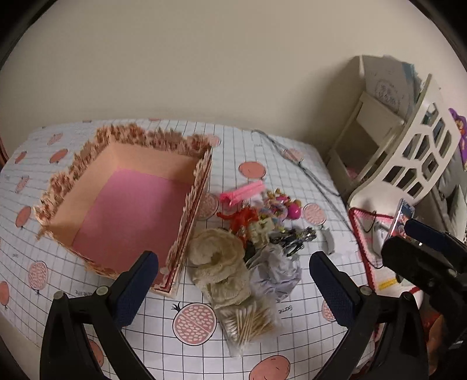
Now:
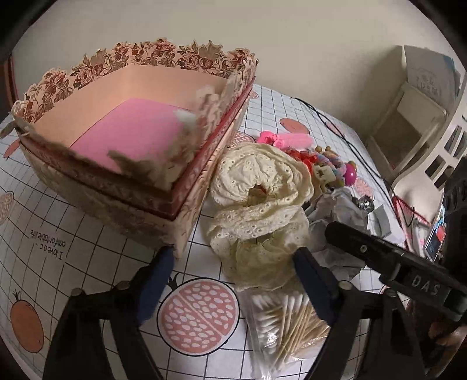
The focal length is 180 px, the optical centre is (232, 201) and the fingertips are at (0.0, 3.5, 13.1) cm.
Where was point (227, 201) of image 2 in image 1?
[199, 264]
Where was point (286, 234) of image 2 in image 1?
[232, 278]
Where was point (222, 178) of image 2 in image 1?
[194, 254]
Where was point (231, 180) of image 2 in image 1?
[199, 254]
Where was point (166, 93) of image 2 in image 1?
[145, 166]
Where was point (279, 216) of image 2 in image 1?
[226, 270]
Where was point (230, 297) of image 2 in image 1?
[210, 311]
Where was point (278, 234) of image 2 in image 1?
[230, 278]
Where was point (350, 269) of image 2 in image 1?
[279, 293]
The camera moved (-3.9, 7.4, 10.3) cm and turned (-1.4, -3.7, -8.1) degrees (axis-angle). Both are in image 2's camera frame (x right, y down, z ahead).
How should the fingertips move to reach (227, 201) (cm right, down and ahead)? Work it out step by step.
Match in image 1: (199, 264)
Lens distortion: too large to triangulate
Depth by eye ~ 13.6 cm
Right of the camera = (x - centre x) * depth / focal length = (227 - 232) * 13.6 / 180 = -0.4 cm
Down from the camera = (y - centre y) * depth / focal length = (201 - 201) * 13.6 / 180 = 0.0 cm
From the fingertips = (right, down, depth) - fingertips = (-0.4, 0.0, 13.6) - (0.0, 3.5, 13.1) = (-0.4, -3.5, 0.5) cm
Is that point where the fingertips would close? no
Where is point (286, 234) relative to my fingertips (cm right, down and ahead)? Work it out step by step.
Match in image 1: (232, 278)
Lens distortion: too large to triangulate
Depth by eye ~ 12.3 cm
Right of the camera ~ 3.8 cm
Down from the camera ~ 2.4 cm
From the fingertips = (right, down, depth) - fingertips = (3.8, 2.4, 12.3) - (0.0, 3.5, 13.1) = (3.8, -1.1, -0.8) cm
Is that point where the fingertips would close? maybe
